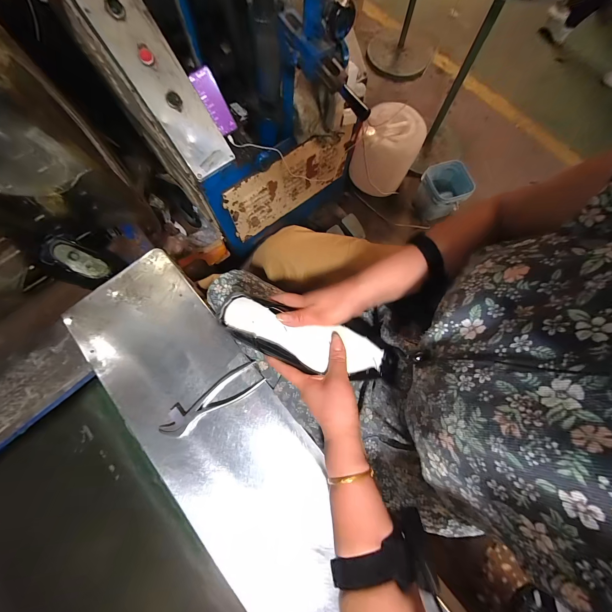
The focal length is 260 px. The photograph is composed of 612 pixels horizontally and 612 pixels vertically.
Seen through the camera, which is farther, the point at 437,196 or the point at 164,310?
the point at 437,196

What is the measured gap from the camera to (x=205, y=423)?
45.7cm

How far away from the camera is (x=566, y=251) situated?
197 millimetres

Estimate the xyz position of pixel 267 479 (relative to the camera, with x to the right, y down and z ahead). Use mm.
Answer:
(-63, 288, 438)

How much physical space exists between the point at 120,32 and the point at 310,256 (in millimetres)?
661

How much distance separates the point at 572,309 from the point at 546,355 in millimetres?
33

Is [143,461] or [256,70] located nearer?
[143,461]

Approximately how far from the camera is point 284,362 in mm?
371

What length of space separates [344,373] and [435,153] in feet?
5.653

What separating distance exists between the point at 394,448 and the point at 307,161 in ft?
3.124

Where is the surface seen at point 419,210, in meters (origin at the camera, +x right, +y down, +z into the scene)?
(0.601, -0.505, 1.400)

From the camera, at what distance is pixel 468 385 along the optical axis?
207 mm

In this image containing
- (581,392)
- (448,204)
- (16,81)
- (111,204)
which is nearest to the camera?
(581,392)

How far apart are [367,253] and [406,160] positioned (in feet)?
3.502

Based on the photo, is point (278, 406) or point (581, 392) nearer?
point (581, 392)

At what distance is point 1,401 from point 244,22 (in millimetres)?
1059

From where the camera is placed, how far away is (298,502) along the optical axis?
436 mm

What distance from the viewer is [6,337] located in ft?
1.913

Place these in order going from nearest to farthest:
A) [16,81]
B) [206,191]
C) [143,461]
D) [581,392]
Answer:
[581,392], [16,81], [143,461], [206,191]

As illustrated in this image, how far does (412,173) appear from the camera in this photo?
1.543 m

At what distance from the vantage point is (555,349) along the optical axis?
0.172 meters

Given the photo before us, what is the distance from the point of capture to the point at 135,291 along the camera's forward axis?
516mm

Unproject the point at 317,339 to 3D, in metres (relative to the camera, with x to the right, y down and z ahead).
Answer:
(0.016, 0.047, 0.371)
